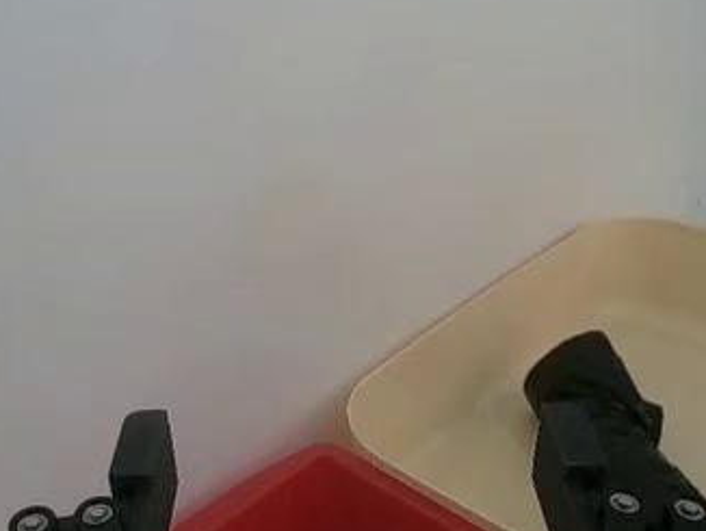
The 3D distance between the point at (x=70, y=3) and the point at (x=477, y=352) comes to 37.4 centimeters.
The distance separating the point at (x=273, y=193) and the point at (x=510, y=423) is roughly 28.8 centimeters.
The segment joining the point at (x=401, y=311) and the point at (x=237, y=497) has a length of 15.8 centimeters.
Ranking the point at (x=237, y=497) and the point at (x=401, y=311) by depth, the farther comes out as the point at (x=401, y=311).
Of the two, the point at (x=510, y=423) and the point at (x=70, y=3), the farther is the point at (x=510, y=423).
